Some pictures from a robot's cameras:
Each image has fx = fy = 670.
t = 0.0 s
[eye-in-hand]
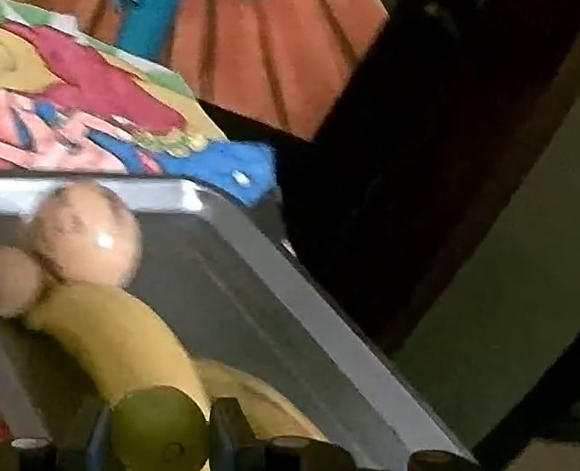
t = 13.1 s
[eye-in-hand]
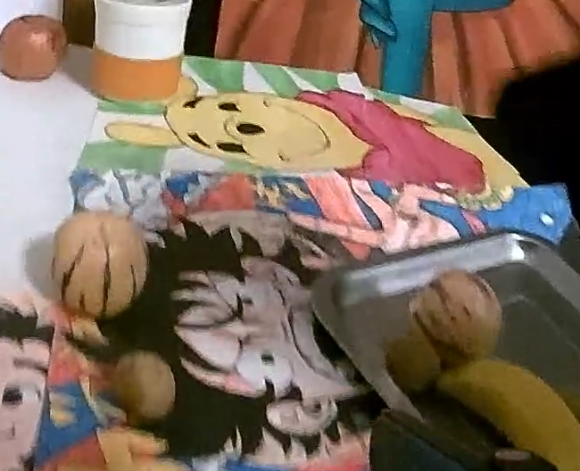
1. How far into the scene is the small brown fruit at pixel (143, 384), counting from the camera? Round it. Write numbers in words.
Twenty-seven centimetres.
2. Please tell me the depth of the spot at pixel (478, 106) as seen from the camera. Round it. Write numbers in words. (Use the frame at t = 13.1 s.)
Ninety-nine centimetres.
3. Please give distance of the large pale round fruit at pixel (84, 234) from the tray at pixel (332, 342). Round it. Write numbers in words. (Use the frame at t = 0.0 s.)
Fifteen centimetres.
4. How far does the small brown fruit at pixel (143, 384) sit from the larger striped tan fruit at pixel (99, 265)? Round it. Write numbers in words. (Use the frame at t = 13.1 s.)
Seven centimetres.
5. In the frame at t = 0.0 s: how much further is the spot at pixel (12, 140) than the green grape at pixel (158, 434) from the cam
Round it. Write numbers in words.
Twenty-two centimetres.
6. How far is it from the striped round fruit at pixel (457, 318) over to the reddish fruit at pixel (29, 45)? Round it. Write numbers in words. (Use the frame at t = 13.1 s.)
Forty-four centimetres.
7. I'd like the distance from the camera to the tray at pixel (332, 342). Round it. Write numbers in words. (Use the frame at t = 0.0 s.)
Thirty-five centimetres.
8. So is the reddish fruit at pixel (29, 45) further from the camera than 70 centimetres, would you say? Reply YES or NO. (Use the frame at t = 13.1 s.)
NO.
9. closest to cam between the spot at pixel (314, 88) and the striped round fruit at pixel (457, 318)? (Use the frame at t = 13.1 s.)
The striped round fruit at pixel (457, 318).
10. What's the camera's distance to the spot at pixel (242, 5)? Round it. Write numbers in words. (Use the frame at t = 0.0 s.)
Eighty-nine centimetres.
